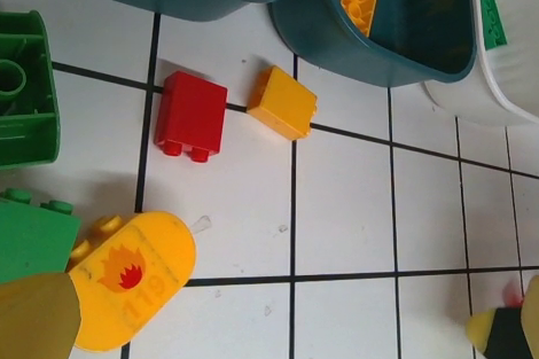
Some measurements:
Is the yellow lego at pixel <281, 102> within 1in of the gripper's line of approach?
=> No
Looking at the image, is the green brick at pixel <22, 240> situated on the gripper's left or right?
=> The green brick at pixel <22, 240> is positioned to the gripper's left.
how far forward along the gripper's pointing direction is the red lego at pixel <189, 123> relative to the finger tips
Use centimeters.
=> The axial distance from the jaws to the red lego at pixel <189, 123> is 14.4cm.
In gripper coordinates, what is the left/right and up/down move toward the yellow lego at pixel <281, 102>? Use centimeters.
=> The alignment correction needed for the yellow lego at pixel <281, 102> in the gripper's own frame is 1.0cm left and 3.6cm down.
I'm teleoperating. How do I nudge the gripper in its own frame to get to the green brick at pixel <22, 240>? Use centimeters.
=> The hand-frame displacement from the fingertips to the green brick at pixel <22, 240> is 10.1cm left, 3.7cm down and 6.0cm forward.
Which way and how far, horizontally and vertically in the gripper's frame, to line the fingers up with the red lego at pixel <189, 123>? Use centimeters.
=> The in-plane displacement from the gripper axis to the red lego at pixel <189, 123> amounts to 5.6cm left and 2.9cm down.
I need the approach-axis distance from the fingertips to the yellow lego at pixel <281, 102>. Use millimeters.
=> The gripper's remaining advance to be level with the yellow lego at pixel <281, 102> is 188mm.
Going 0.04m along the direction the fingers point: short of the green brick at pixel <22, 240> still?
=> Yes
